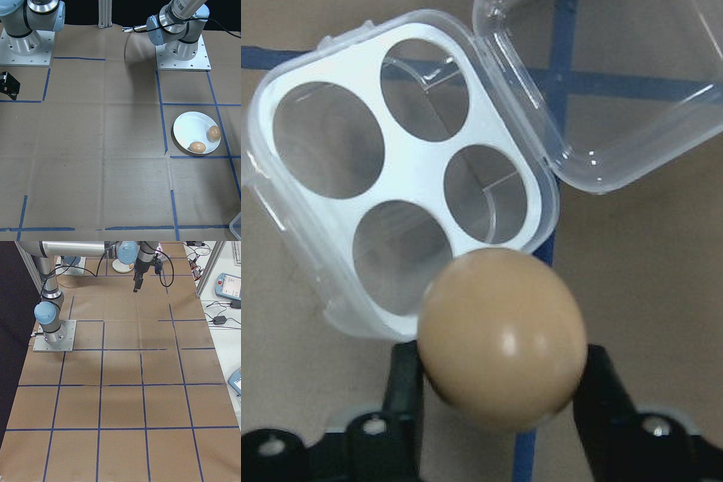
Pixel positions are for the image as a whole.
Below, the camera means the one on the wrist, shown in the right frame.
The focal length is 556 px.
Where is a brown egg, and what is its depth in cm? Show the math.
Position in the image: (501, 337)
Edges: (428, 289), (576, 386)
Apparent size = √((576 − 428)² + (386 − 289)²) = 177 px
Actual size ≈ 4.4 cm
Depth = focal length × actual size / apparent size = 556 × 4.4 / 177 = 13.8 cm
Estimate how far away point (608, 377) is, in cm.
13.1
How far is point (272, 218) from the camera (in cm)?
24.6
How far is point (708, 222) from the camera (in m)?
0.271
